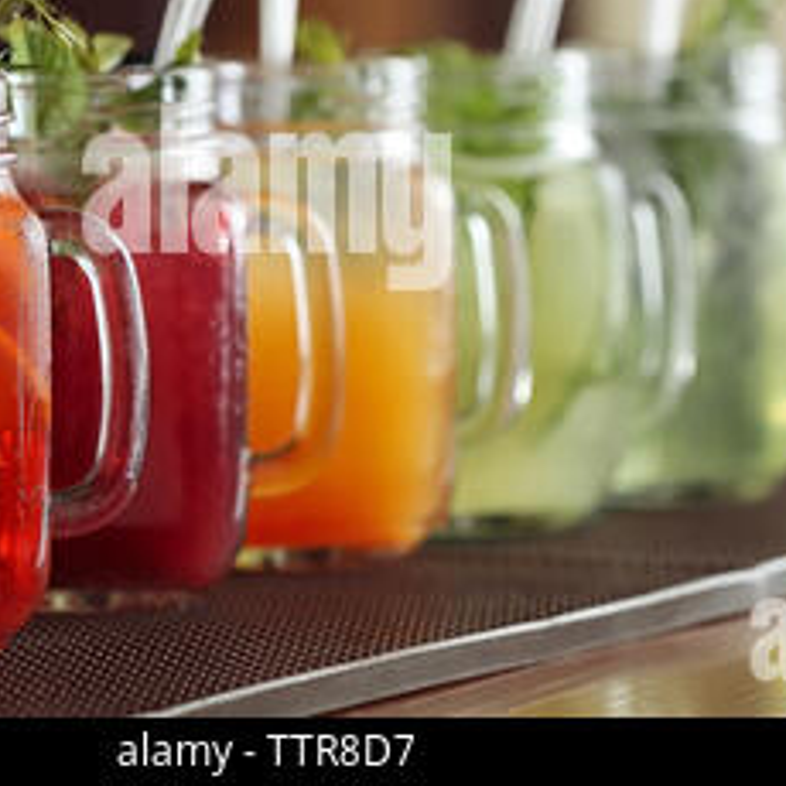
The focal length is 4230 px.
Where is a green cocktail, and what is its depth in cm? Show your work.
Position in the image: (562, 295)
Endpoints: (531, 70), (558, 524)
Span in pixels = sqrt((558 - 531)^2 + (524 - 70)^2) = 455 px
True span ≈ 13.0 cm
Distance from the camera = focal length * true span / span in pixels = 4230 * 13.0 / 455 = 120.9 cm
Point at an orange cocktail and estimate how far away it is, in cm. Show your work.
Position in the image: (377, 305)
Endpoints: (343, 66), (360, 555)
Span in pixels = sqrt((360 - 343)^2 + (555 - 66)^2) = 489 px
True span ≈ 13.1 cm
Distance from the camera = focal length * true span / span in pixels = 4230 * 13.1 / 489 = 113.3 cm
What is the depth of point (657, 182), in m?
1.26
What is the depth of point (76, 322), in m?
1.04
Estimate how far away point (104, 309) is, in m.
1.02
